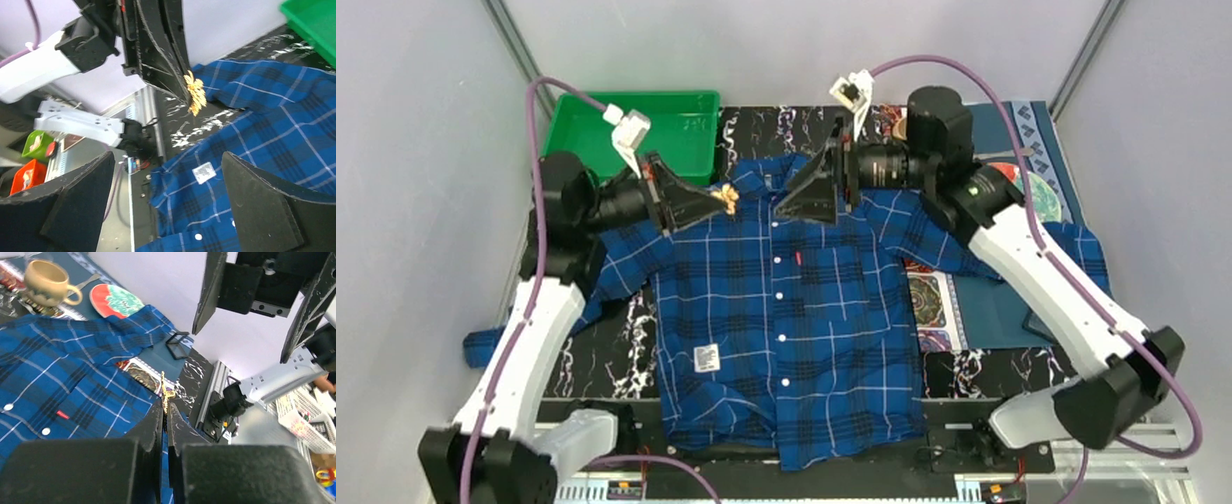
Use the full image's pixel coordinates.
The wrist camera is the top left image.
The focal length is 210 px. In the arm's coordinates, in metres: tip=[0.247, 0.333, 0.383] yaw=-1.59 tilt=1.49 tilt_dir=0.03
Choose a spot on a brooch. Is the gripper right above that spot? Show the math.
Brooch: pixel (194, 94)
Spot straight below the gripper: (254, 226)
Offset right in the image: about 0.016 m (measured parallel to the ground, though from here the point appears left of the landing spot)
Offset up in the image: about 0.075 m
Image right, in the arm's axes = (cos(yaw), sin(yaw)) = (cos(-1.59), sin(-1.59)) = (-0.019, -1.000)
Image up, in the arm's axes = (-sin(yaw), cos(yaw)) = (1.000, -0.019)
Move = offset right * image right + offset up * image up = 0.016 * (-0.019, -1.000) + 0.075 * (1.000, -0.019) = (0.075, -0.017) m
Goal = tip + move = (0.247, 0.333) + (0.075, -0.017) = (0.322, 0.316) m
Distance to move = sqrt(0.075^2 + (-0.017)^2) = 0.077 m
Lined up (within 0.02 m)? 0.077 >= 0.02, so no
